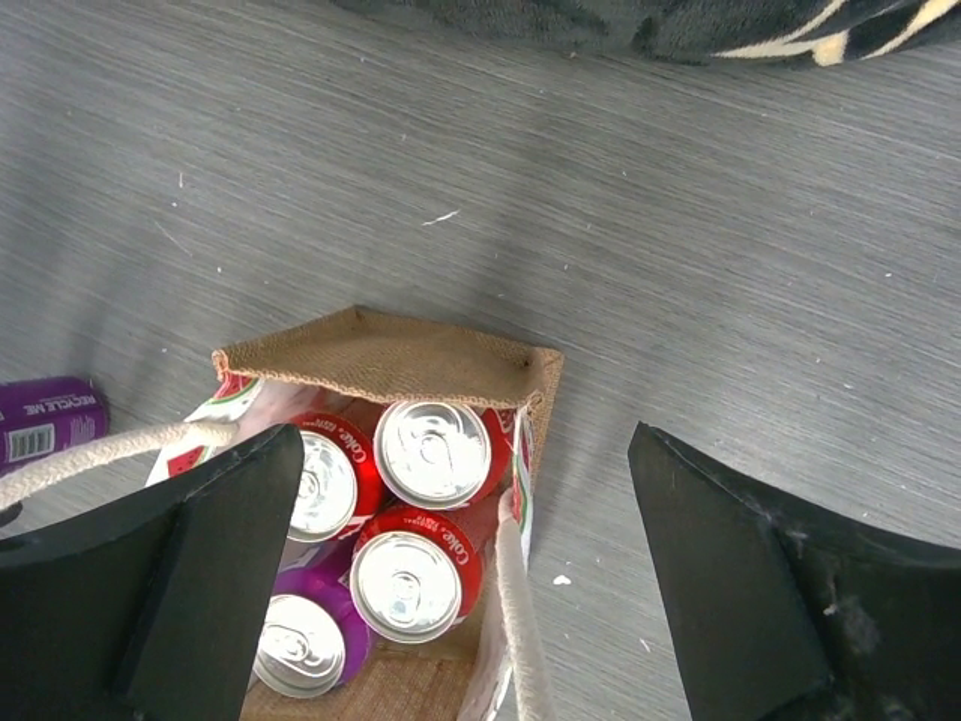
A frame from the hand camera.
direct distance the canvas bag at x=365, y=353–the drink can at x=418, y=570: 102 mm.
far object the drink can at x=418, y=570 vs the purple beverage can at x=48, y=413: The purple beverage can.
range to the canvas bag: 271 mm.
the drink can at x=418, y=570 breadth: 64 mm.
